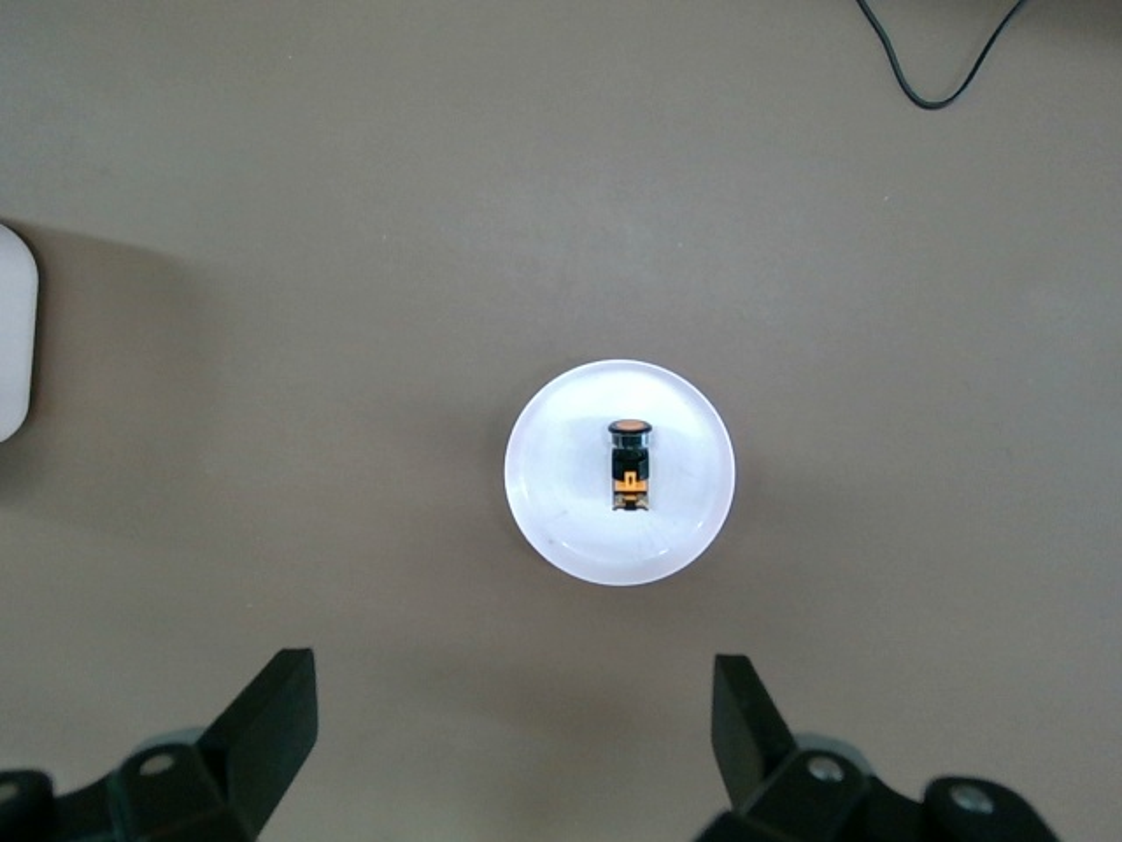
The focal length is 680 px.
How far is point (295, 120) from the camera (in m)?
0.554
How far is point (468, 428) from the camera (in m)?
0.573
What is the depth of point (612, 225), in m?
0.542
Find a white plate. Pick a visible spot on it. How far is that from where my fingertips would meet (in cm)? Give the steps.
Where the fingertips would meet: at (520, 671), depth ≈ 16.4 cm
White plate: at (558, 448), depth ≈ 56.4 cm
Ahead = object depth − fingertip depth = 56.4 − 16.4 = 40.0 cm
Right of the fingertips ≈ 0.5 cm
Down from the fingertips ≈ -4.0 cm
Total distance = √(ahead² + right² + down²) = √(40.0² + 0.5² + (-4.0)²) = 40.2 cm
